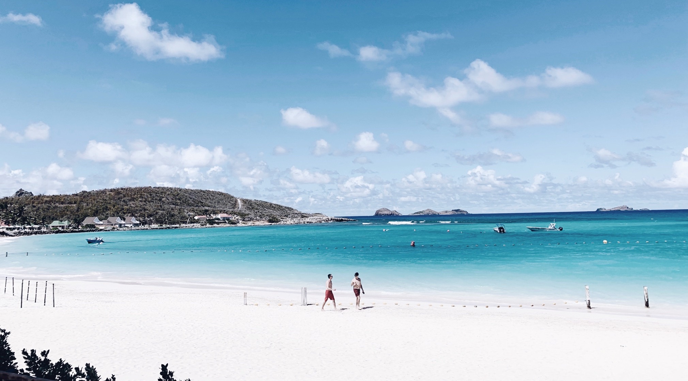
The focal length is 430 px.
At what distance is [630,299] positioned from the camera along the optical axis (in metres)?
22.6

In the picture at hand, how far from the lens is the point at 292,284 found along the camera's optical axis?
29.5 metres

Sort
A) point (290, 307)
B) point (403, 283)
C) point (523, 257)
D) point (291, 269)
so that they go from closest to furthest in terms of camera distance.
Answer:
point (290, 307) → point (403, 283) → point (291, 269) → point (523, 257)

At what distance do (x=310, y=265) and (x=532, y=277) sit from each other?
19.5m

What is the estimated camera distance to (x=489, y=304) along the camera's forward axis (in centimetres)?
2152

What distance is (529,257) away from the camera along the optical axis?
4434 cm

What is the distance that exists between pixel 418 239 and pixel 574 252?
29.3 meters

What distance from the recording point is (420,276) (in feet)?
105

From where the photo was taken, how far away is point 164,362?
37.0 ft

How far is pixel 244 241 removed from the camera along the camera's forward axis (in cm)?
7975

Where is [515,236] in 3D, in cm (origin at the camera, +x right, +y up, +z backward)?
(3188, -858, -7944)

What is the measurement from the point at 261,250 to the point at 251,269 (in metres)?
21.8

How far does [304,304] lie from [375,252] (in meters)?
34.2

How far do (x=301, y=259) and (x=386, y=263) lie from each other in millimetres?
10069

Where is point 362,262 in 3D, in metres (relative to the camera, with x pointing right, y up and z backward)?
(1.81, -7.19, -42.47)

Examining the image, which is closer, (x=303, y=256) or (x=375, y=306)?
(x=375, y=306)

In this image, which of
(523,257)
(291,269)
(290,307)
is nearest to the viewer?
(290,307)

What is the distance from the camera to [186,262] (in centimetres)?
4478

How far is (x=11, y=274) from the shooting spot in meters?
33.8

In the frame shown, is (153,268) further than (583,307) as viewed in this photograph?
Yes

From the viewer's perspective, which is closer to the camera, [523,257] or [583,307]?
[583,307]

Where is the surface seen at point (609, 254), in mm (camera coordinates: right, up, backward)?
(28250, -6859, -45406)

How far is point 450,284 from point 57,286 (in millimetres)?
25222
